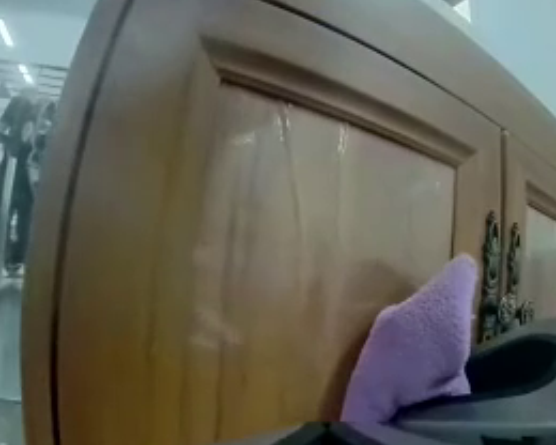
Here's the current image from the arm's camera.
[INFO] the cloth seen at <415, 341> distance to camera: 13.8 cm
[INFO] estimated depth of the spot at <219, 388>: 13.7 cm
[INFO] sensor-to-spot at <426, 125> distance: 19.8 cm
[INFO] distance from camera to the spot at <366, 330>: 17.1 cm
[INFO] which farther the spot at <426, 416> or the spot at <456, 185>: The spot at <456, 185>
[INFO] the spot at <486, 105> depth estimate: 22.8 cm
[INFO] distance from the spot at <456, 185> to the cloth seen at <415, 341>: 12.6 cm
[INFO] lens-to-spot at <326, 283> distance: 16.5 cm
